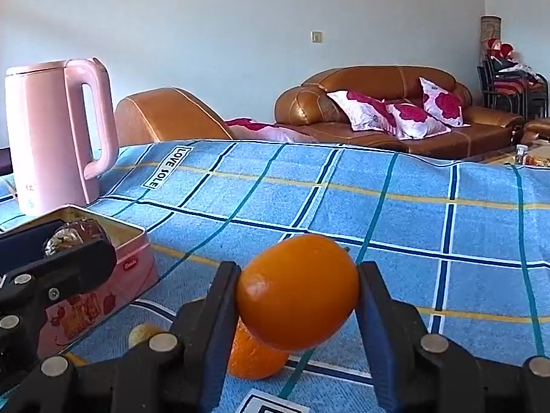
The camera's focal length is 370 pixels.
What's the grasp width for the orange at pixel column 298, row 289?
Around 3.7 cm.
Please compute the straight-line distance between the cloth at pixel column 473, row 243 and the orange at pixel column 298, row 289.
Around 28.8 cm.
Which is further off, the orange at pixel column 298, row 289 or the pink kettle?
The pink kettle.
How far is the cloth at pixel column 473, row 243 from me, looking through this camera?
Around 32.9 cm.
